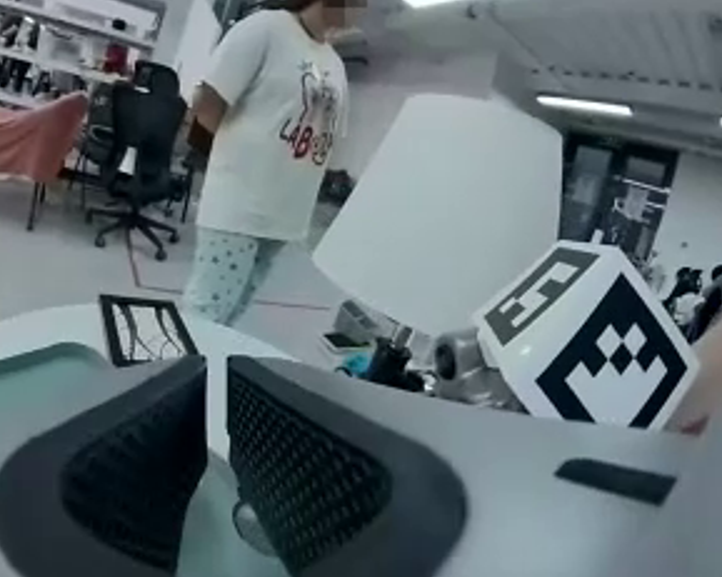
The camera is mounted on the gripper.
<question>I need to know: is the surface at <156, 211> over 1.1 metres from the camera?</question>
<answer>Yep.</answer>
